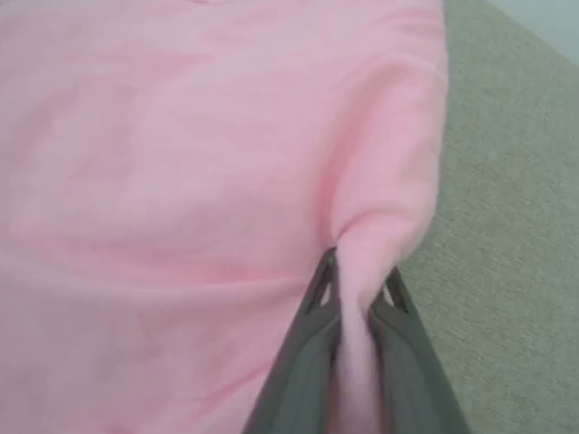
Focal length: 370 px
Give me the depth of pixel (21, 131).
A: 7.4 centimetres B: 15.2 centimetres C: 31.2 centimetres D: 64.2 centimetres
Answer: B
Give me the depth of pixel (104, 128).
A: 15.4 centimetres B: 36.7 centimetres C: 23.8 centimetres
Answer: A
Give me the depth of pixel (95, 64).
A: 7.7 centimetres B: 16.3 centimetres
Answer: B
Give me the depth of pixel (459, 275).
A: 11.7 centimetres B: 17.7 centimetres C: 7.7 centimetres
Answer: B
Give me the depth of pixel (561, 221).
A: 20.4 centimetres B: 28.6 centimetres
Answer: A
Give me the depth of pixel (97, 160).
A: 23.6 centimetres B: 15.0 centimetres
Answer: B
